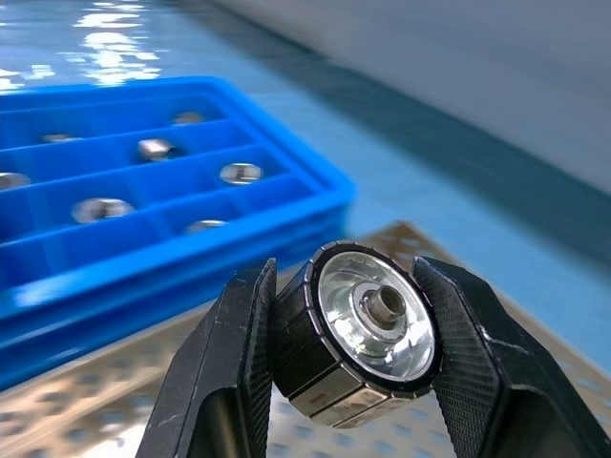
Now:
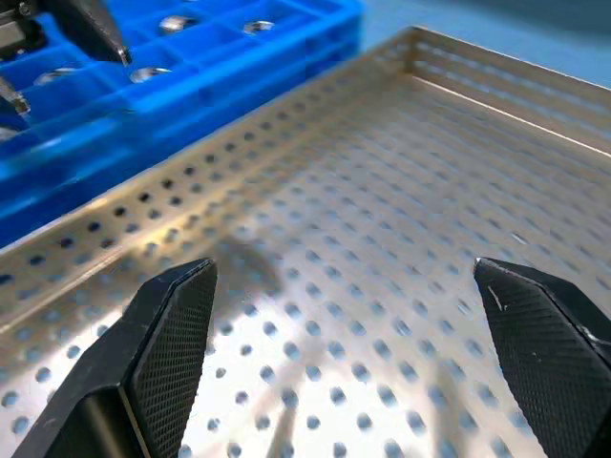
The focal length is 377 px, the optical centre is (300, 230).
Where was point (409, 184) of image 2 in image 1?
hidden
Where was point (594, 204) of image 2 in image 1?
out of view
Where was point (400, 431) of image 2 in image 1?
out of view
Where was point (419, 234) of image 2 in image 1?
out of view
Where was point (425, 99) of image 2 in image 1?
hidden
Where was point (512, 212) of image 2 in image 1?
out of view
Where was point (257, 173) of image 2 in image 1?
hidden
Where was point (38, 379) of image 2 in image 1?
out of view
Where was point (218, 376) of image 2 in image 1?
out of view
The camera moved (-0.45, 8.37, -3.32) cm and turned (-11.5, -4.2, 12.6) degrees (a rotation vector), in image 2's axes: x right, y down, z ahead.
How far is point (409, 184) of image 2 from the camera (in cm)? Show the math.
Same point in image 1: hidden, so can't triangulate
Depth by eye ≈ 24.6 cm
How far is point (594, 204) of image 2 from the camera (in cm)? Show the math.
Same point in image 1: out of view, so can't triangulate
Depth by eye ≈ 22.6 cm
